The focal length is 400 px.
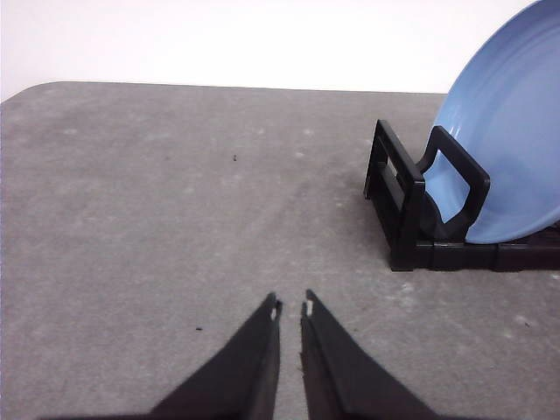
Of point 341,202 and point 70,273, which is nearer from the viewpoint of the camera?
point 70,273

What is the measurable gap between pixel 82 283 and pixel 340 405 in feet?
0.880

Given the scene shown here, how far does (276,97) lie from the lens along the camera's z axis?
66.8 cm

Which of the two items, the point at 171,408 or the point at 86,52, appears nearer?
the point at 171,408

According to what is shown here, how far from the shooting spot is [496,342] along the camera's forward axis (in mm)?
257

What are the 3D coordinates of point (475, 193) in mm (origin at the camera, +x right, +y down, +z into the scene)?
(135, -11, 292)

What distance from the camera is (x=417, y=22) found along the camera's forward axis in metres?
0.656

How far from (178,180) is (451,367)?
305 millimetres

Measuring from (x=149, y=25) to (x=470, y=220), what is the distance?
0.596 metres

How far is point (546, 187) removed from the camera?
0.936 ft

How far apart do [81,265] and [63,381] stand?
0.102m

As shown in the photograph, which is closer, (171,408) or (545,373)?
(171,408)

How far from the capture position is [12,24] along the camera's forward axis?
0.647 m

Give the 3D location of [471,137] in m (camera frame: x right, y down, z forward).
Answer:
(0.171, -0.068, 0.379)

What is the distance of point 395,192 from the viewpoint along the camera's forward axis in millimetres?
333

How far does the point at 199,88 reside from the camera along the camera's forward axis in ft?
2.261

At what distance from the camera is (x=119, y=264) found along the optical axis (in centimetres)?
30.4

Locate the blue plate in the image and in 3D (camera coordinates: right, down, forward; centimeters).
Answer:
(512, 149), at (18.3, -5.0, 33.2)
